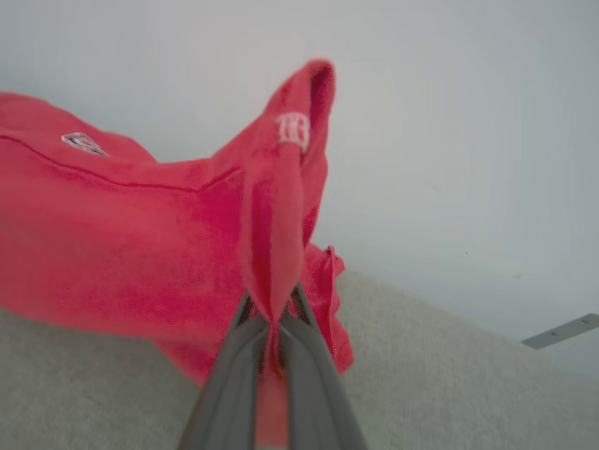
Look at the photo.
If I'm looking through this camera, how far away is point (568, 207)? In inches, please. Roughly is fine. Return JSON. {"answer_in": 13}
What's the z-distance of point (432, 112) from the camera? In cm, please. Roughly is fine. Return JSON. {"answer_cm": 30}
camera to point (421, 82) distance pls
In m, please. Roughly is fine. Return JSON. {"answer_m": 0.28}
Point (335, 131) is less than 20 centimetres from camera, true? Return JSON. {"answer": false}
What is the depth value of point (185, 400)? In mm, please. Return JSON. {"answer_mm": 175}
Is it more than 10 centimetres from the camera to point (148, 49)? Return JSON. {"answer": true}
